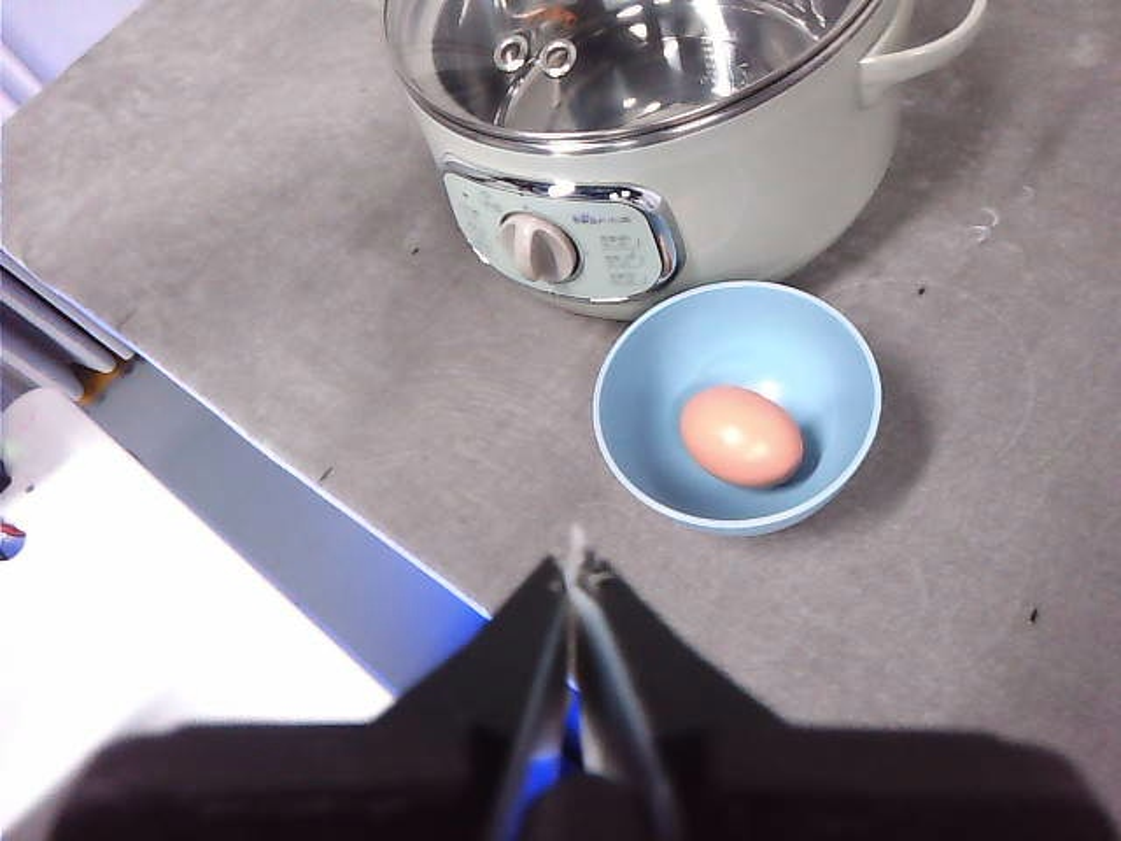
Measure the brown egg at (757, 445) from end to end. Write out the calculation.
Real size: about 5.8 cm
Edge pixels: (683, 408), (797, 465)
Size in pixels = sqrt((797 - 683)^2 + (465 - 408)^2) = 127 px
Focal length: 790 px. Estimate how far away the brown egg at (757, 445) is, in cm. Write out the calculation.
Distance from the camera = focal length * real size / size in pixels = 790 * 5.8 / 127 = 36.1 cm
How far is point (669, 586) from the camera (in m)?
0.359
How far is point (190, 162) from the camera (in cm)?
60.7
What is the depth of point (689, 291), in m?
0.364
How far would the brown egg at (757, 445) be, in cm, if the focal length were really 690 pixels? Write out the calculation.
Distance from the camera = focal length * real size / size in pixels = 690 * 5.8 / 127 = 31.5 cm
